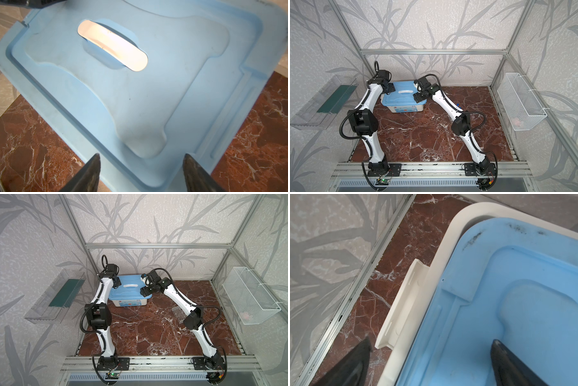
Prompt: Is the white tub at pixel x=451, y=236 on the left or right of the gripper as seen in the photo?
A) left B) right
Response: B) right

Prompt: Determine if the end effector, advanced 33 millimetres along its pointing direction, would still be short of the white tub at pixel x=451, y=236.
A) Yes B) No
Response: A) Yes

